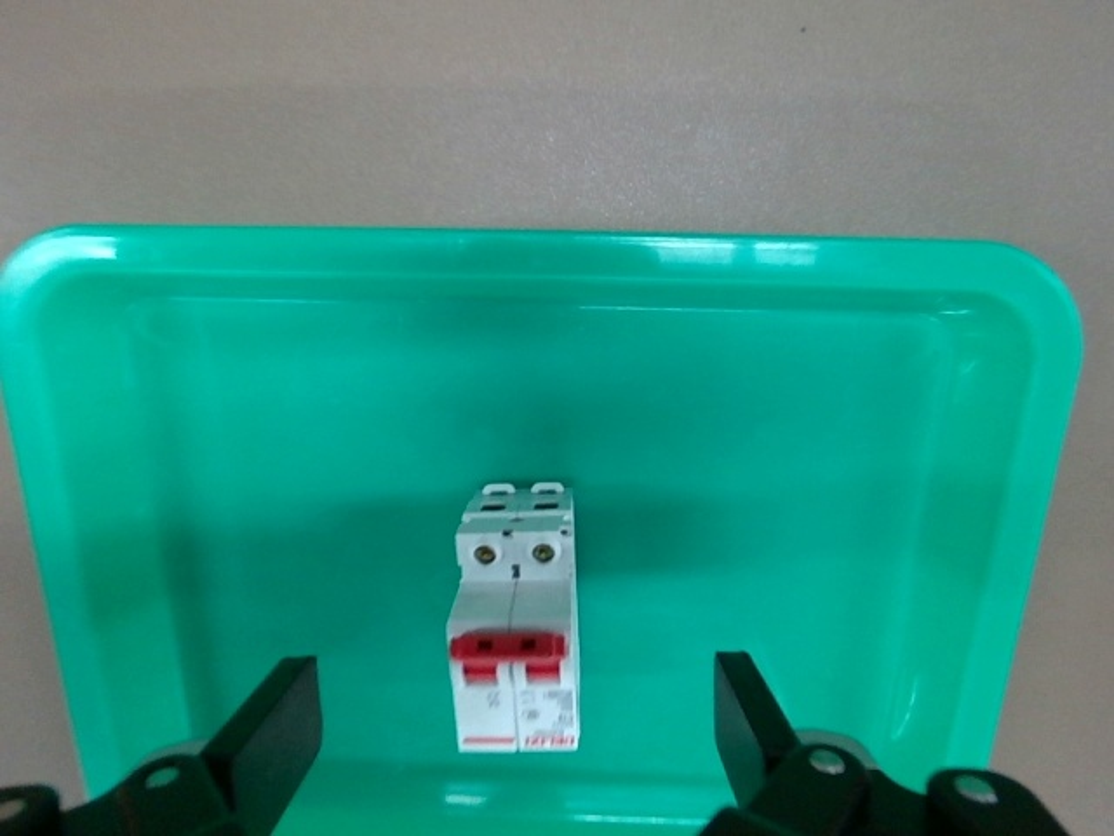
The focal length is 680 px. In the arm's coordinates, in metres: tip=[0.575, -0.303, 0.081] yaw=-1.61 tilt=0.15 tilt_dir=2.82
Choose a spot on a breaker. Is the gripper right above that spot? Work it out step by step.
Breaker: at (516, 603)
Where the gripper would land: (523, 621)
Offset right in the image ≈ -0.003 m
Offset up in the image ≈ 0.000 m
Image right, in the arm's axes = (cos(yaw), sin(yaw)) = (cos(-1.61), sin(-1.61)) = (-0.039, -0.999)
Image up, in the arm's axes = (-sin(yaw), cos(yaw)) = (0.999, -0.039)
Move = offset right × image right + offset up × image up = -0.003 × (-0.039, -0.999) + 0.000 × (0.999, -0.039) = (0.000, 0.003) m
Target = tip + move = (0.575, -0.303) + (0.000, 0.003) = (0.575, -0.300) m
Length of the move = √(0.000² + 0.003²) = 0.003 m
Lined up (within 0.02 m)? 0.003 < 0.02, so yes
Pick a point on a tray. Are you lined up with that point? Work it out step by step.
Tray: at (869, 434)
Where the gripper would land: (523, 621)
Offset right in the image ≈ 0.116 m
Offset up in the image ≈ 0.035 m
Image right, in the arm's axes = (cos(yaw), sin(yaw)) = (cos(-1.61), sin(-1.61)) = (-0.039, -0.999)
Image up, in the arm's axes = (-sin(yaw), cos(yaw)) = (0.999, -0.039)
Move = offset right × image right + offset up × image up = 0.116 × (-0.039, -0.999) + 0.035 × (0.999, -0.039) = (0.030, -0.117) m
Target = tip + move = (0.575, -0.303) + (0.030, -0.117) = (0.605, -0.420) m
Length of the move = √(0.030² + (-0.117)²) = 0.121 m
Lined up (within 0.02 m)? 0.121 ≥ 0.02, so no
